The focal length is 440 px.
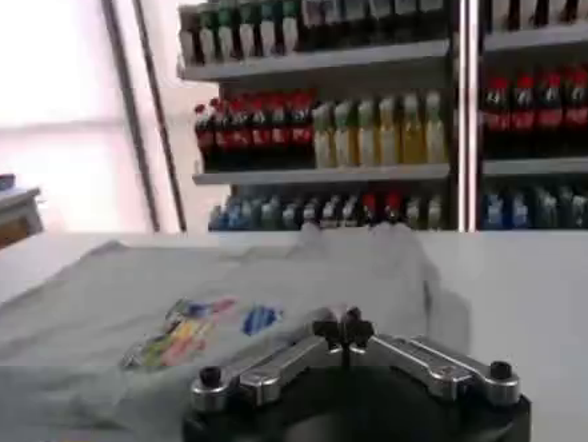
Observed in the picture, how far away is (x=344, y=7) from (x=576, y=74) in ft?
2.339

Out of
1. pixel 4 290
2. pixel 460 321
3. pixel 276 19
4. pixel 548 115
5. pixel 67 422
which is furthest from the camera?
pixel 276 19

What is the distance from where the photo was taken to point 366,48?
4.323ft

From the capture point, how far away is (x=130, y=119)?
2356mm

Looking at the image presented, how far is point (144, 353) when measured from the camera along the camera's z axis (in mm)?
456

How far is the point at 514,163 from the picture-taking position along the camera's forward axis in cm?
124.7

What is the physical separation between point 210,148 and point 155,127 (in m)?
0.890

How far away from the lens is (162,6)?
2.136 m

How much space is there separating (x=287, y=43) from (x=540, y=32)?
73.9cm

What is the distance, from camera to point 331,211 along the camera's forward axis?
1516 millimetres

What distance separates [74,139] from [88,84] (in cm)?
33.1

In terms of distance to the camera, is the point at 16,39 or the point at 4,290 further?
the point at 16,39

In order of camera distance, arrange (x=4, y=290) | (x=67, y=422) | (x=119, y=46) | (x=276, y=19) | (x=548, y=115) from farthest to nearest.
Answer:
1. (x=119, y=46)
2. (x=276, y=19)
3. (x=548, y=115)
4. (x=4, y=290)
5. (x=67, y=422)

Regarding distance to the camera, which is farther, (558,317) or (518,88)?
(518,88)

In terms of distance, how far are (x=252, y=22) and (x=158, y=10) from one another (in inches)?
36.74

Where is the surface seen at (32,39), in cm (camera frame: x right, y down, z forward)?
(-134.8, -93.6, 242.1)

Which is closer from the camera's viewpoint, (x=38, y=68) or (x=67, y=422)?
(x=67, y=422)

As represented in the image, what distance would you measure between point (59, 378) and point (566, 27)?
136.7cm

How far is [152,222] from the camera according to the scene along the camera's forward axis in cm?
251.3

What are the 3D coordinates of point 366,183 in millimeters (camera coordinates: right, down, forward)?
(267, -136, 1612)

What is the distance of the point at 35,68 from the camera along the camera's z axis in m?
2.476

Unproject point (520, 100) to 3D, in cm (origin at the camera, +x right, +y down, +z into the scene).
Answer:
(66.1, -34.9, 124.2)

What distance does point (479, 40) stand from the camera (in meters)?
1.113
